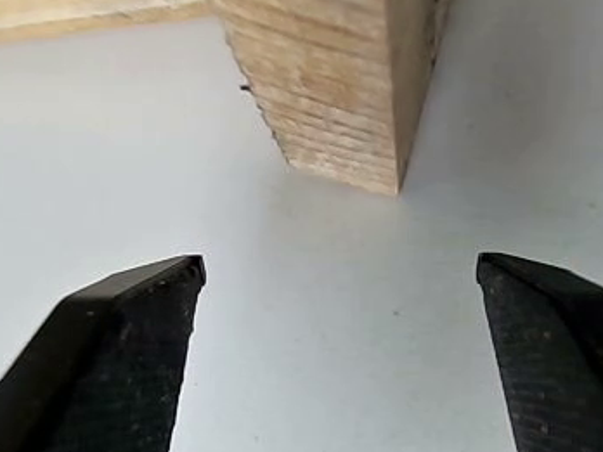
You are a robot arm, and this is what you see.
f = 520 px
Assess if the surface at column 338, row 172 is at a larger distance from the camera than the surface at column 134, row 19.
No.
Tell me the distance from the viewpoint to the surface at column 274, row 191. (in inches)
4.7 inches.
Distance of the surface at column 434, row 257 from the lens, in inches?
4.1 inches.
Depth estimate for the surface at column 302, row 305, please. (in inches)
4.2 inches.
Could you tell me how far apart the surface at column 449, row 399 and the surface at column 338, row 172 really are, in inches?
2.0 inches.
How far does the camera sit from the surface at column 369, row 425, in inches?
3.7 inches.
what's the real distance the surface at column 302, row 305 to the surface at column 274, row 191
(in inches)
1.1 inches.
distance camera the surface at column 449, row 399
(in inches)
3.6 inches.
